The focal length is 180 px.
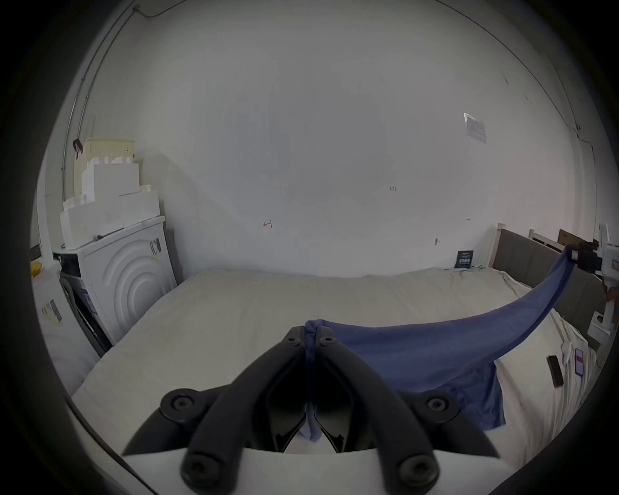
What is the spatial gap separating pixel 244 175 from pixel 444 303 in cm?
111.4

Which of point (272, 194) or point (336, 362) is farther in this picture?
point (272, 194)

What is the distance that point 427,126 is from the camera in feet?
2.392

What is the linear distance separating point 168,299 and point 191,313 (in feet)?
0.614

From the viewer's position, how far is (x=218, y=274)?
89.3cm

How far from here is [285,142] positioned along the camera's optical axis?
0.786 metres

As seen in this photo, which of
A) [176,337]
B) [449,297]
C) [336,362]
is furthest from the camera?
[449,297]

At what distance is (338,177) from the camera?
0.843 m

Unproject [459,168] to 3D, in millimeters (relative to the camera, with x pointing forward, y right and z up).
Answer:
(795, 903, 481)

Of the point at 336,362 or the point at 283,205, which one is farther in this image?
the point at 283,205

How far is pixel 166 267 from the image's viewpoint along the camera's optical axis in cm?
82.1

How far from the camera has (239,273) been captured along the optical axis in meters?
0.927

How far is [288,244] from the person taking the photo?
95.1 centimetres

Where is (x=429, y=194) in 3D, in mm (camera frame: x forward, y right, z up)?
(857, 668, 301)

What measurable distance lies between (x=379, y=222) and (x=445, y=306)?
52.8 cm

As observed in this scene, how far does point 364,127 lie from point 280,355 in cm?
98.0

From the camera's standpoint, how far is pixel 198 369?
1.178 feet

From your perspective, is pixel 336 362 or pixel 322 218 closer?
pixel 336 362

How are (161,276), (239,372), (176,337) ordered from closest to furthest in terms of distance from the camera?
(239,372) < (176,337) < (161,276)

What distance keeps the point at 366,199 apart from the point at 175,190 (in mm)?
1072

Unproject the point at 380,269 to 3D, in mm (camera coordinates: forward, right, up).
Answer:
(993, 406, -122)

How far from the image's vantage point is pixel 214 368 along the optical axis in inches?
14.81

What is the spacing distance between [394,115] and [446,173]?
443mm
